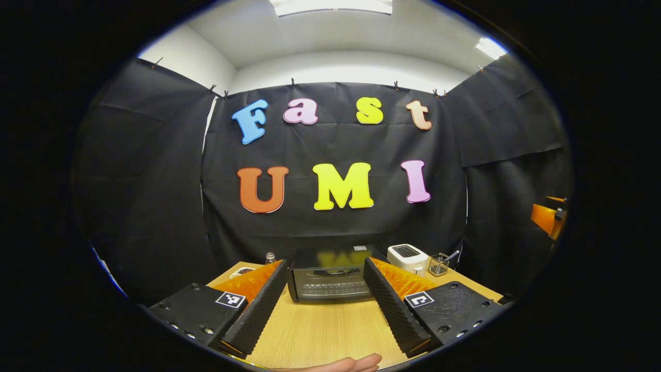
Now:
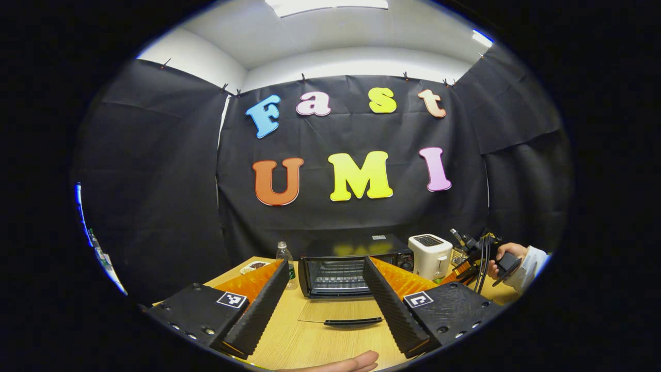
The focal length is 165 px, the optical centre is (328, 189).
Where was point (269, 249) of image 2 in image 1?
[256, 255]
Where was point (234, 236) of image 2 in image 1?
[219, 242]
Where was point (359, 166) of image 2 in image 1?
[342, 177]
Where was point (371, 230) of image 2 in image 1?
[353, 238]
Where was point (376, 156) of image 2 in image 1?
[360, 167]
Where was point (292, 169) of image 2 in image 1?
[277, 177]
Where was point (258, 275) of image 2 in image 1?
on the gripper
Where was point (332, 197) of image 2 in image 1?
[316, 206]
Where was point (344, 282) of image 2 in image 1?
[329, 289]
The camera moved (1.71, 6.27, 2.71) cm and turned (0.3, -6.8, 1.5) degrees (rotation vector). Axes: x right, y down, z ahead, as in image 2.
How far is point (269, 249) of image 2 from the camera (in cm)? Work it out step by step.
Match in image 1: (256, 255)
Lens distortion: too large to triangulate
Estimated depth ≈ 84.6 cm
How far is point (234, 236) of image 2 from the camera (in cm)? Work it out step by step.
Match in image 1: (219, 242)
Lens distortion: too large to triangulate
Estimated depth ≈ 86.3 cm
